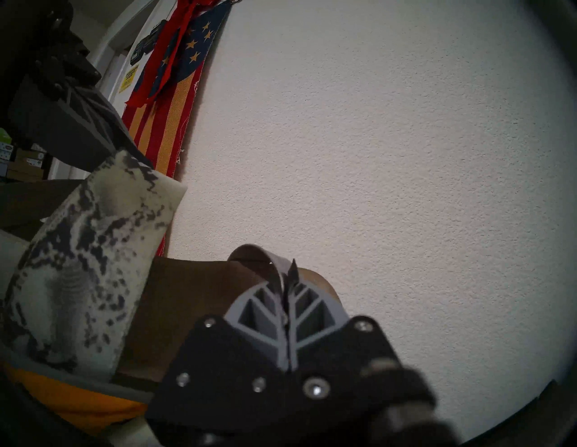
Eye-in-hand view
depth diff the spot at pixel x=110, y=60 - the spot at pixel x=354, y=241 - 41.4 in.
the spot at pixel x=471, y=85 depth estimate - 8.0 in.
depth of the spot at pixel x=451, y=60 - 8.5 in.
